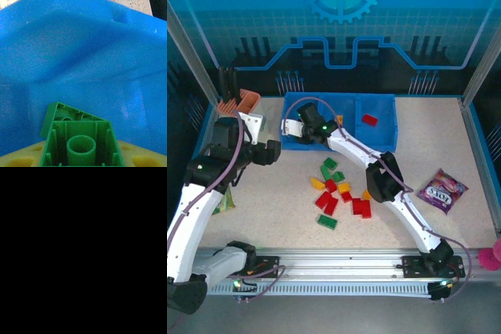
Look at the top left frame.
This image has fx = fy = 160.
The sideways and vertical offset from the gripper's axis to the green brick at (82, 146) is 0.0 centimeters to the right and 0.5 centimeters up.
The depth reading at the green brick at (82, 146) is 8.7 centimeters.
